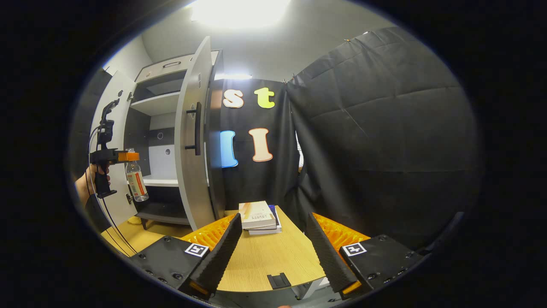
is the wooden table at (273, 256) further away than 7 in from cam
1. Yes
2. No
1
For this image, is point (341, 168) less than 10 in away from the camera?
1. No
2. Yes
1
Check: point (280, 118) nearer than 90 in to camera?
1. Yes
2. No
1
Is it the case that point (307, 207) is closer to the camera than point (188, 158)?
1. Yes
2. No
2
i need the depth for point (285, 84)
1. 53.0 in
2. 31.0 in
1
